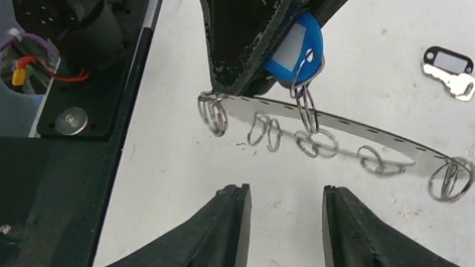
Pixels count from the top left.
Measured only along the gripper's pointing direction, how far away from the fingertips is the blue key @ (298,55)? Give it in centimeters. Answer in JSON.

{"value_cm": 2.3}

